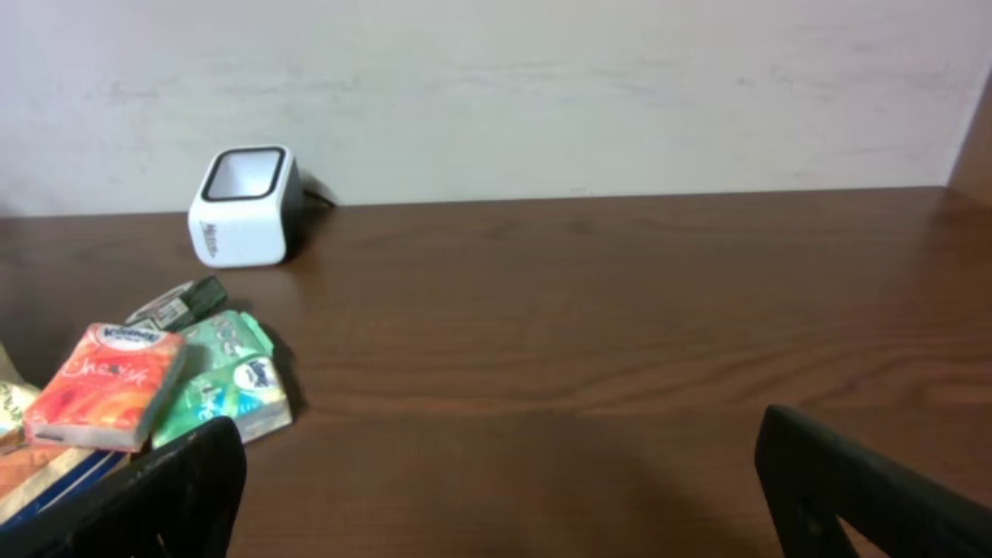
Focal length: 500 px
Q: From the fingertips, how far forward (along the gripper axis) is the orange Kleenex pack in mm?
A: 135 mm along the approach axis.
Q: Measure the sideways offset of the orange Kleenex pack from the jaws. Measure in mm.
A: My estimate is 208 mm left.
